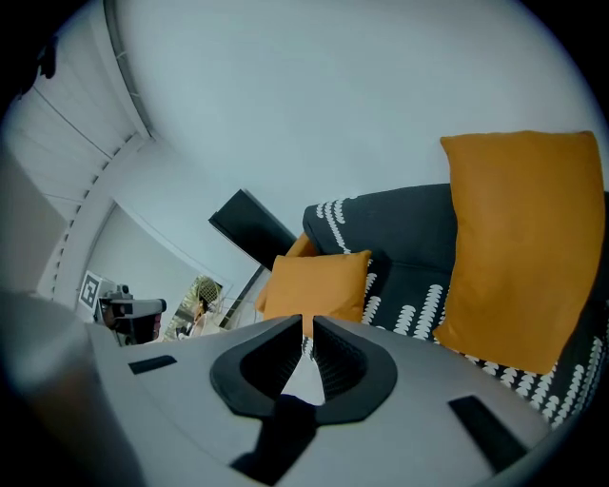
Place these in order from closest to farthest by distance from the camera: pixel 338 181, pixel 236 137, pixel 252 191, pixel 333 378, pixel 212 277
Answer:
pixel 333 378 < pixel 338 181 < pixel 236 137 < pixel 252 191 < pixel 212 277

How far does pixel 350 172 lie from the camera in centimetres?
47.2

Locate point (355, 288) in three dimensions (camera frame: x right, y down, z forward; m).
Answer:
(0.168, 0.145, 0.460)

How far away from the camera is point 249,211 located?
1.194 meters

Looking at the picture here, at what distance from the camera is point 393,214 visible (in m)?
0.425

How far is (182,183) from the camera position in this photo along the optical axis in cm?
139.0

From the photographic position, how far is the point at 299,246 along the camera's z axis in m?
0.877

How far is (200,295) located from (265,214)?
62.76 inches

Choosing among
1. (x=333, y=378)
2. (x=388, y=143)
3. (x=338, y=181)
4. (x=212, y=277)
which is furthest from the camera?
(x=212, y=277)

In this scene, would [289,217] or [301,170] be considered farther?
[289,217]

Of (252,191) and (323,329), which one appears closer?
(323,329)

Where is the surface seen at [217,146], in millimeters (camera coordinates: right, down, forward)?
(-608, -684, 782)

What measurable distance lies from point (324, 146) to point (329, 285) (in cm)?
49.2

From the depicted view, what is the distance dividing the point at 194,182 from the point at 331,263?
1976 millimetres

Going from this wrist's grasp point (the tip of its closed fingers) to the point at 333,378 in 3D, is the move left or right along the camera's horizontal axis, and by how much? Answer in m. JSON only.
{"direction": "right", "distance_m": 0.025}

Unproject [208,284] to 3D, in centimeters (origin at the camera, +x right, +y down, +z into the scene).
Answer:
(-138.9, 56.2, 179.7)

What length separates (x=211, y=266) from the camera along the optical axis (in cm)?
180.5

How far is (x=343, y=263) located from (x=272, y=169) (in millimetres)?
606

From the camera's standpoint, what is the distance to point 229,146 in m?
0.711

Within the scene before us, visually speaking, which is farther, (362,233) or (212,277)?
(212,277)

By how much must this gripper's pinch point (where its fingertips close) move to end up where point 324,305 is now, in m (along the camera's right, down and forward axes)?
(0.069, 0.150, 0.354)

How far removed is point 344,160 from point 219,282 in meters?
2.177

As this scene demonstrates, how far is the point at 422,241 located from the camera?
1.283 feet

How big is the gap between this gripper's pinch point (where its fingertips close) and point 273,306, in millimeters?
592

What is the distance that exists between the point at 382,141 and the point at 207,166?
1.502m

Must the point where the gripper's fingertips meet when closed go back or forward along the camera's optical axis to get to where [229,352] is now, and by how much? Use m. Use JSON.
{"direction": "back", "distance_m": 0.057}

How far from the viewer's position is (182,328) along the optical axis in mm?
1745
